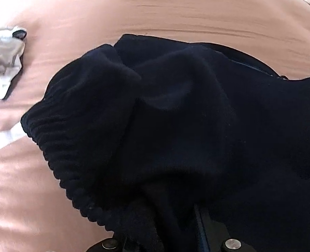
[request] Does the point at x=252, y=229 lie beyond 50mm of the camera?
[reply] Yes.
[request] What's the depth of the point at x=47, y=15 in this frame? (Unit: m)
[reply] Approx. 0.363m.
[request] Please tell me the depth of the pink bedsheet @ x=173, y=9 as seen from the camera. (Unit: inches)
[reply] Approx. 13.4in.
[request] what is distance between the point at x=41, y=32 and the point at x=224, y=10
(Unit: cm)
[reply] Approx. 34.1cm.
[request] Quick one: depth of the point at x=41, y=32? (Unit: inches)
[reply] Approx. 12.5in.
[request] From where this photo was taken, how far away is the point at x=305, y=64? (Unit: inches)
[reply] Approx. 10.2in.
